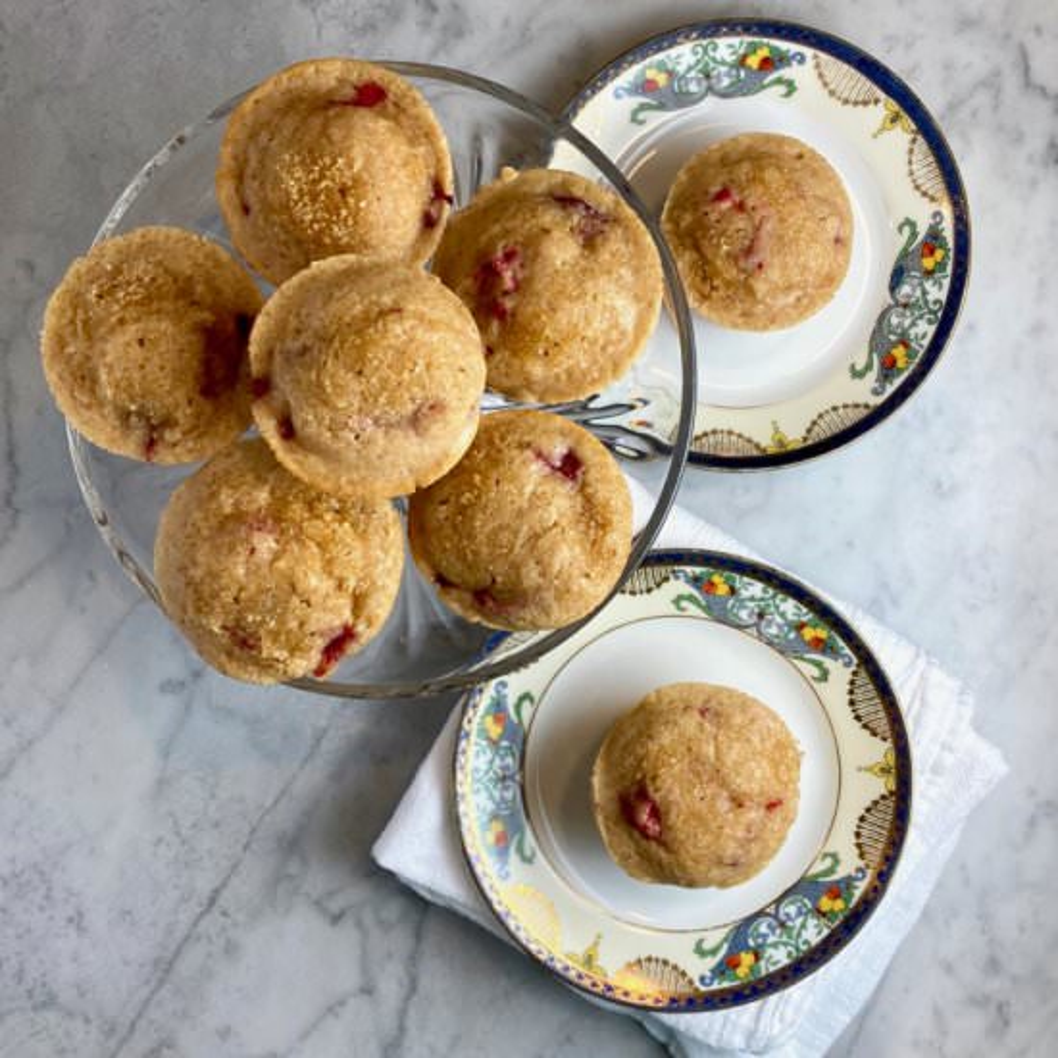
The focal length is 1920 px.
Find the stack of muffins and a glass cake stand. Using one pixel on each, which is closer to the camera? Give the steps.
Stack of muffins: pixel (360, 377), depth ≈ 56.7 cm
Glass cake stand: pixel (420, 610), depth ≈ 65.5 cm
Compare the depths: 56.7 < 65.5
Answer: stack of muffins
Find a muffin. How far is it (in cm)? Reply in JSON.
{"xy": [274, 568], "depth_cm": 58.9}
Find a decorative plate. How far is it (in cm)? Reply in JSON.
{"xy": [562, 749], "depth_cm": 73.7}
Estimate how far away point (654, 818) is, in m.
0.70
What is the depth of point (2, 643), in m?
0.74
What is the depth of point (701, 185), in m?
0.72
